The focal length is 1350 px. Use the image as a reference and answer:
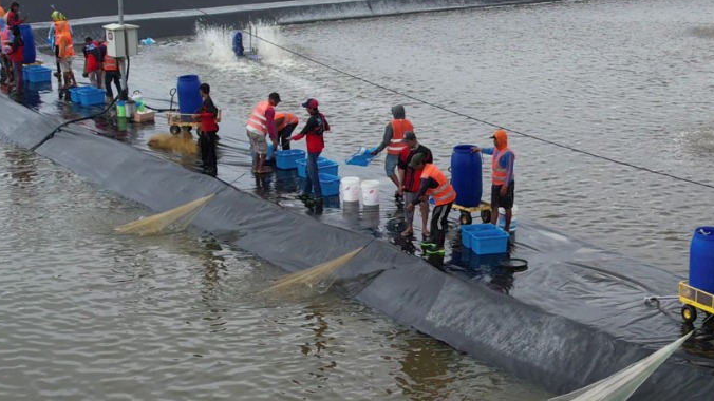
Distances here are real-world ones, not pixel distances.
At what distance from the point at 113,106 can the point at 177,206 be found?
4.68 m

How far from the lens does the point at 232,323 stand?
15939 millimetres

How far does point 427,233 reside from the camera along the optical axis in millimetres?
16940

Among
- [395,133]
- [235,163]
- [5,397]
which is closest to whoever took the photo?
[5,397]

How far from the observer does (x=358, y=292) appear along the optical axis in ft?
54.9

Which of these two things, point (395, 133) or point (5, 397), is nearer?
point (5, 397)

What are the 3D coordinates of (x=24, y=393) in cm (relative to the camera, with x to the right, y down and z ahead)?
(-338, 198, 1429)

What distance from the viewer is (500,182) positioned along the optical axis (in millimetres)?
16220

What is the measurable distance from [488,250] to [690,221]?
135 inches

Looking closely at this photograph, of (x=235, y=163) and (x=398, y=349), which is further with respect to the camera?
(x=235, y=163)

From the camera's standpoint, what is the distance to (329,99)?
84.3 feet

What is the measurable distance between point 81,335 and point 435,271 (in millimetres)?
4103

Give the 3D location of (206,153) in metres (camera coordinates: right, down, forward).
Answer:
(-2.22, -0.70, 20.43)

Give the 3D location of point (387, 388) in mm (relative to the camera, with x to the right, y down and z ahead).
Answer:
(320, 1970, 14158)

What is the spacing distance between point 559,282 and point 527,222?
2.49 metres

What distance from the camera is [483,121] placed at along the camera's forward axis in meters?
23.4

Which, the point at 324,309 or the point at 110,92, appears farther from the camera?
the point at 110,92

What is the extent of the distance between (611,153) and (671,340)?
814 cm

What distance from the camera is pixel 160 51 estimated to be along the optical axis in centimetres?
3143

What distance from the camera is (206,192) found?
19.9m

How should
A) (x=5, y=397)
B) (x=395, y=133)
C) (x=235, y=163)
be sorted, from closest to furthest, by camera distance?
(x=5, y=397) < (x=395, y=133) < (x=235, y=163)

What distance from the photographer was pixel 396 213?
18310 millimetres

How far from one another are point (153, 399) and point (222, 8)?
69.6 feet
